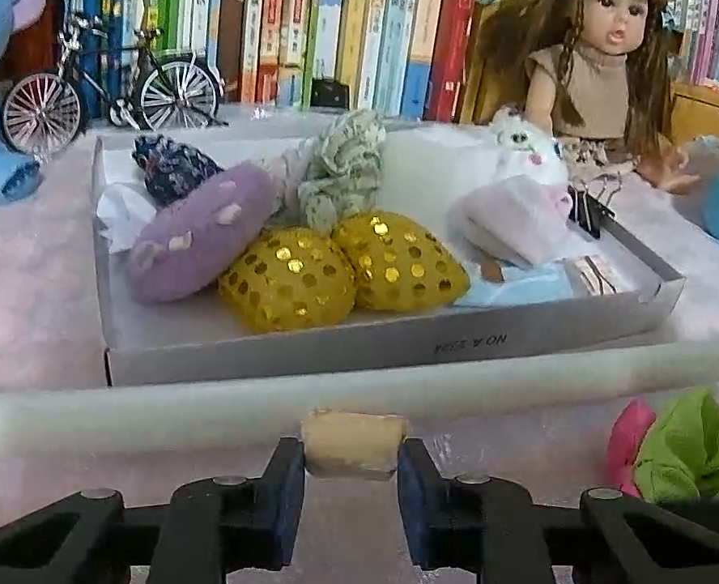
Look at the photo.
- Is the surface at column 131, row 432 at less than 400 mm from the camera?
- yes
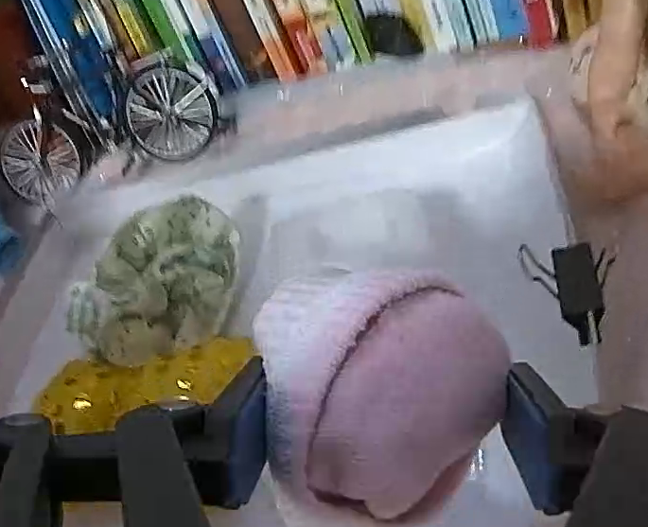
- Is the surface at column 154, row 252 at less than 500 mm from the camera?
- yes
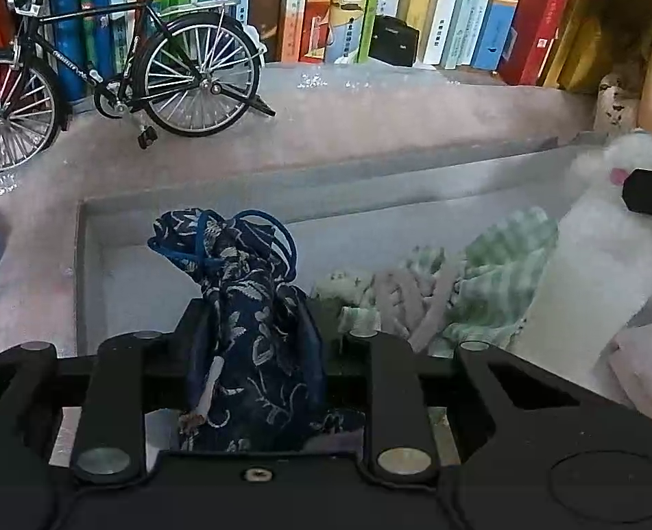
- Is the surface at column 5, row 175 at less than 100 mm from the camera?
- no
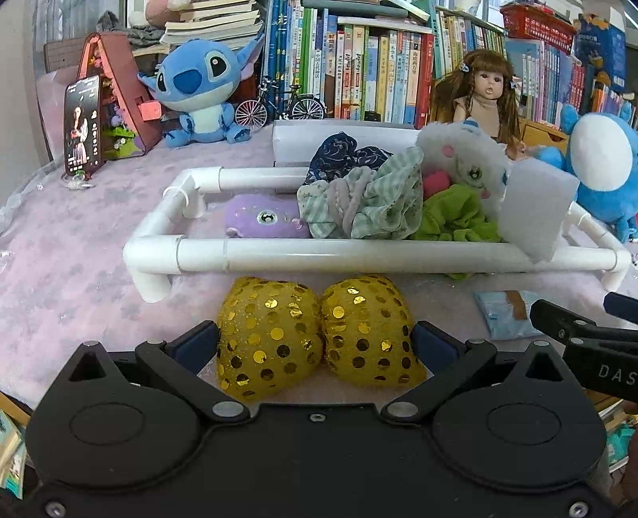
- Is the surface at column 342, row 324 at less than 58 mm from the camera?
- no
